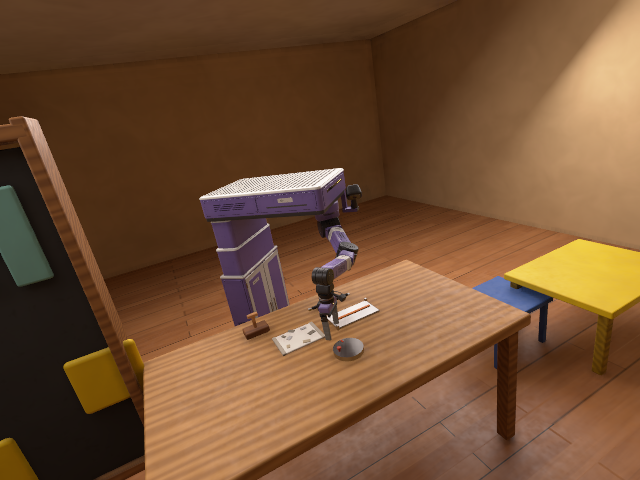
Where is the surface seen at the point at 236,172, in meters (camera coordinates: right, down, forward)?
(-1.366, -1.104, 5.802)

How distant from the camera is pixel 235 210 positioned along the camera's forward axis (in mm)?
1994

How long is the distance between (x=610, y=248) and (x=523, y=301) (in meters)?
0.929

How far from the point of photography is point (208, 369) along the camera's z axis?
166.6 centimetres

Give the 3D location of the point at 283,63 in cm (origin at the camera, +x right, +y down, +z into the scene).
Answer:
(-58.8, -284.5, 571.7)

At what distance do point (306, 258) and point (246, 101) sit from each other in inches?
108.40

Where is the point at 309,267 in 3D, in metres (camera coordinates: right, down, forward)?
(-0.133, 0.348, 4.492)

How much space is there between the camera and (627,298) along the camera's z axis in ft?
6.922

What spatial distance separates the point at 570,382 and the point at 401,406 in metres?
1.058

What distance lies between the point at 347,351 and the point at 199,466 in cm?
71.1

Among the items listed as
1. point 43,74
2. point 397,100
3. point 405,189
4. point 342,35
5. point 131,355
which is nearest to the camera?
point 131,355

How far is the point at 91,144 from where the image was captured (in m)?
4.849

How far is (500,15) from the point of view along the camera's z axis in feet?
13.547

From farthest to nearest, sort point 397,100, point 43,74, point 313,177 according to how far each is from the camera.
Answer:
point 397,100
point 43,74
point 313,177

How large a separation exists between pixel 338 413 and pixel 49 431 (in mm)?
1390

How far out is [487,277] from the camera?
11.656 feet

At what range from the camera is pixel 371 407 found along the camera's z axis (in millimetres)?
1330

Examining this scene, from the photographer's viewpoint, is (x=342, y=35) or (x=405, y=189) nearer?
(x=342, y=35)

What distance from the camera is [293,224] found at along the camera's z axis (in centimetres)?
637.0

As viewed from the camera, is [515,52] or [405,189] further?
[405,189]

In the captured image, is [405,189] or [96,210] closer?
[96,210]

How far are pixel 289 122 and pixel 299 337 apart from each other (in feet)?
16.112

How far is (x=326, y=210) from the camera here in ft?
6.198
